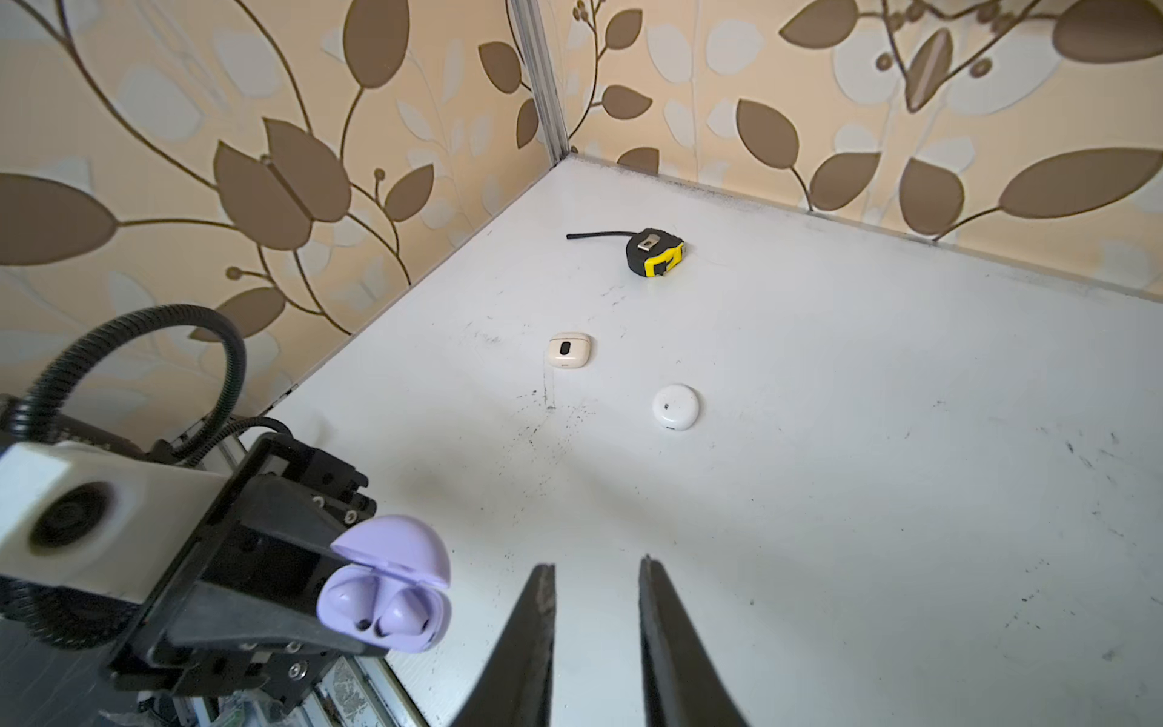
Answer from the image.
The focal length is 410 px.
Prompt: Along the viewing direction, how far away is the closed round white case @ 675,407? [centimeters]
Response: 43.6cm

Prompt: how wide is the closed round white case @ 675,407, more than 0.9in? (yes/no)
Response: yes

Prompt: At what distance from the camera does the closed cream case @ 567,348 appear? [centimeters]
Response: 50.8cm

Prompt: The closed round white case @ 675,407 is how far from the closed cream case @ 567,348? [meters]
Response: 0.152m

